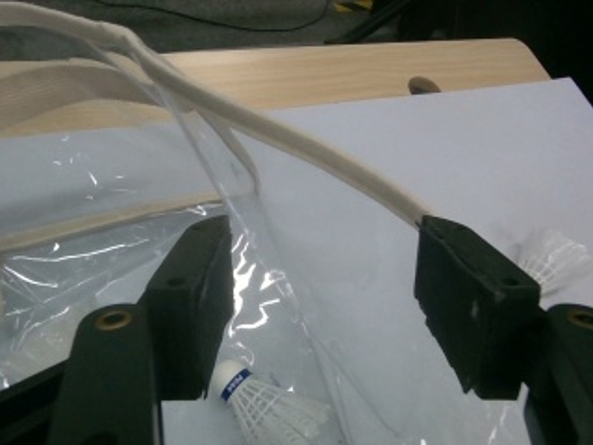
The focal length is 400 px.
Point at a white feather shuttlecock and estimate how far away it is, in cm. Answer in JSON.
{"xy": [555, 260], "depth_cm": 36.1}
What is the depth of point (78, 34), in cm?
17.2
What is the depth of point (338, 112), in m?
0.422
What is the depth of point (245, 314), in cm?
30.6
